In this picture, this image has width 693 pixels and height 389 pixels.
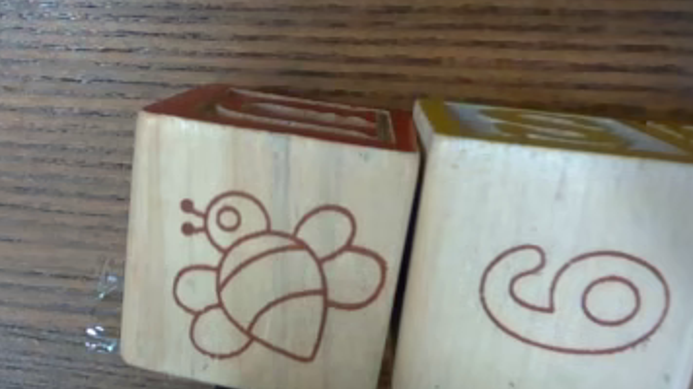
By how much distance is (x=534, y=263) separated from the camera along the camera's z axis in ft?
0.216

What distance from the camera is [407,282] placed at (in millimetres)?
69

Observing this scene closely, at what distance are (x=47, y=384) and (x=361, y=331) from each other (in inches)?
2.78

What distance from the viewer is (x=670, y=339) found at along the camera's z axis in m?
0.067

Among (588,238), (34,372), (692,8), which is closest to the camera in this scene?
(588,238)

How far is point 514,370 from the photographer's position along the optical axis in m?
0.069

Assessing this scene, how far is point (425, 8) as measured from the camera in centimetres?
8.8

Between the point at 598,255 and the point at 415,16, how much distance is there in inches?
1.62

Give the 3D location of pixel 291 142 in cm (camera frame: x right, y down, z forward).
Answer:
(-0.6, -0.5, 6.3)

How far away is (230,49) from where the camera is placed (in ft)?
0.298

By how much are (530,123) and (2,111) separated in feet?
0.259

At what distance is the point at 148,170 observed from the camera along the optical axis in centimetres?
6.5

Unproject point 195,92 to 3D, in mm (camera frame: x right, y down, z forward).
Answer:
(-21, -14, 84)

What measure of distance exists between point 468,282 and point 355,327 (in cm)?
1.3

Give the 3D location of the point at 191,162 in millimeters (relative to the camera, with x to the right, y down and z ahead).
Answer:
(-16, -3, 65)

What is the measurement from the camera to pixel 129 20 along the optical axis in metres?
0.090

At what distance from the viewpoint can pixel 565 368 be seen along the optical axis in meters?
0.069

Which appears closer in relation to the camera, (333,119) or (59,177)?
(333,119)

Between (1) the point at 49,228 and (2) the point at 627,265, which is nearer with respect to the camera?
(2) the point at 627,265

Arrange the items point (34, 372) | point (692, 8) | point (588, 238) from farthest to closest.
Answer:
1. point (34, 372)
2. point (692, 8)
3. point (588, 238)

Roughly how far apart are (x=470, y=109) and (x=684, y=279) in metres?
0.032

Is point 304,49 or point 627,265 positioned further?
point 304,49

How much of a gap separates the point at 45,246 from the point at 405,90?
0.210ft
